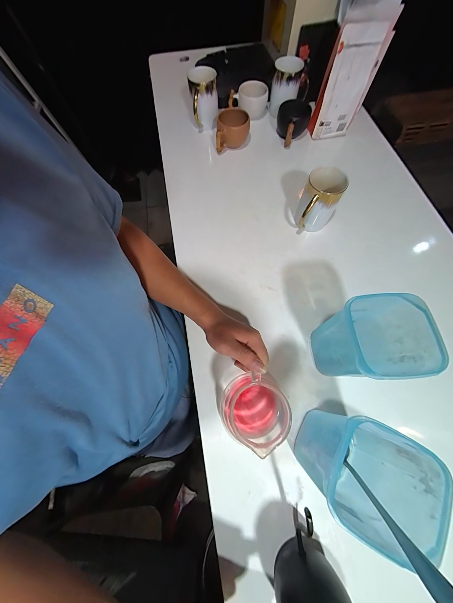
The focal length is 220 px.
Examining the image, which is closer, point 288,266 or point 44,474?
point 44,474

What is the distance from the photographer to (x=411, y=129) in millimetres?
1440

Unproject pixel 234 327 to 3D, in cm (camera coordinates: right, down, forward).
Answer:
(1.3, 3.9, 33.0)

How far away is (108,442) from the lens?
0.25 m

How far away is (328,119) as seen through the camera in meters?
0.56

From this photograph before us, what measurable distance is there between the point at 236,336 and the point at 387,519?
9.47 inches

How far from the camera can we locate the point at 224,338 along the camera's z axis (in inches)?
12.23

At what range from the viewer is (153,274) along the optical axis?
1.126 feet

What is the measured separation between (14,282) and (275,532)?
41.9cm

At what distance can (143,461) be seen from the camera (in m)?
1.10

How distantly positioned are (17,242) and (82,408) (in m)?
0.15

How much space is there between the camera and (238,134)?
0.54 m

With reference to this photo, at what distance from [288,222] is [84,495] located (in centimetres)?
143.7

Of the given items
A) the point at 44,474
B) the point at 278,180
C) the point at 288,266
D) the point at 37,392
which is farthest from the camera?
the point at 278,180

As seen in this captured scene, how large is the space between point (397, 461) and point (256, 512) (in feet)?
0.66

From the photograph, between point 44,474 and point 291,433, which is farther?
point 291,433

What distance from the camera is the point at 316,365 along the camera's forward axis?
0.38 metres

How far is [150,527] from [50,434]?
31.65 inches

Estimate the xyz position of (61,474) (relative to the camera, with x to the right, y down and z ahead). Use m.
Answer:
(-0.153, 0.160, 0.200)

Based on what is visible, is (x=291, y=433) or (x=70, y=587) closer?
(x=70, y=587)

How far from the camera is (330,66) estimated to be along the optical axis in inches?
19.55

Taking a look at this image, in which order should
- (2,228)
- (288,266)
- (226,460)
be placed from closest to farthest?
(2,228) → (226,460) → (288,266)

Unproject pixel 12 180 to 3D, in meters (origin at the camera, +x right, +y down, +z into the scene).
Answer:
(-0.141, -0.080, 0.142)
